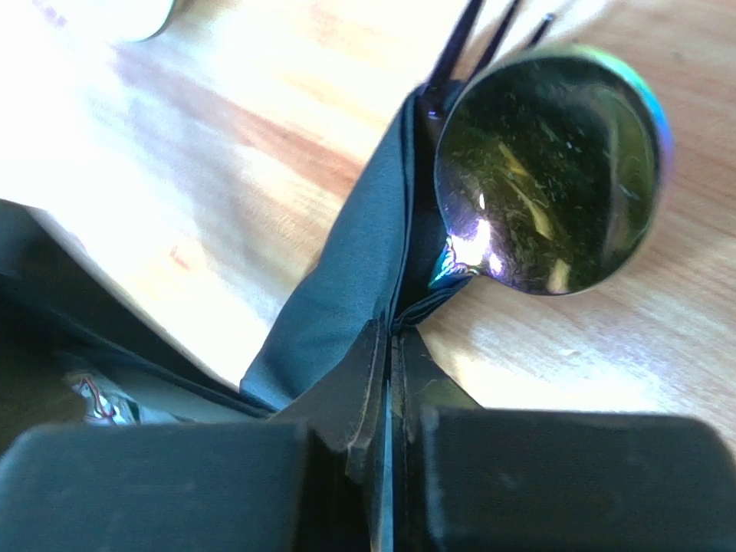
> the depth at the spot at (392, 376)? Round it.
Roughly 0.10 m.
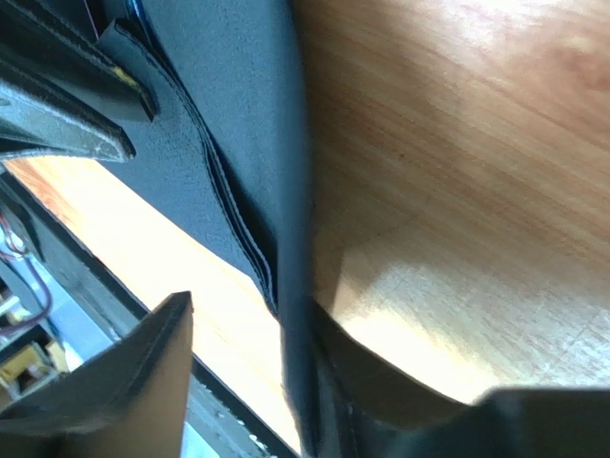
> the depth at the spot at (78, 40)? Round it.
Roughly 0.15 m.
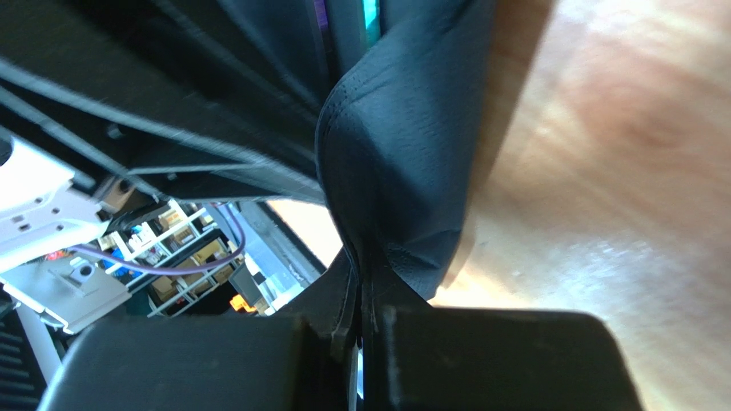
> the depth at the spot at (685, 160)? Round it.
Roughly 0.06 m.
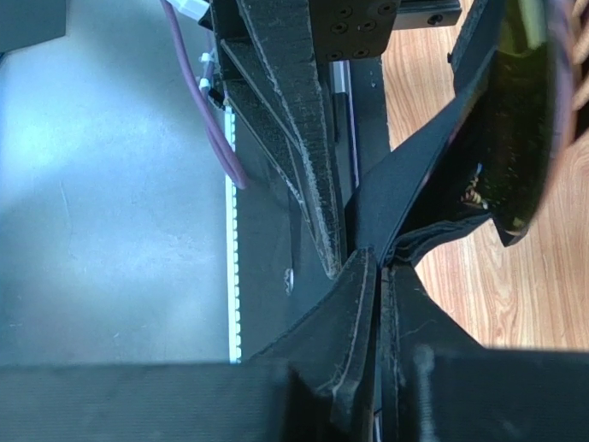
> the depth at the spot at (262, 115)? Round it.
Roughly 0.19 m.
